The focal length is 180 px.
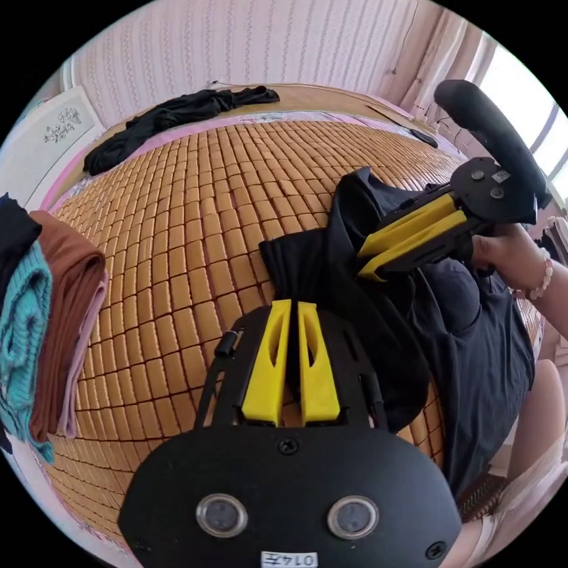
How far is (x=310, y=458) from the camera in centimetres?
3.8

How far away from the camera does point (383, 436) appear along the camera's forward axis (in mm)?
41

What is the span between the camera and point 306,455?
0.130ft

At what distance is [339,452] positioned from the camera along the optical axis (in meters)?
0.04
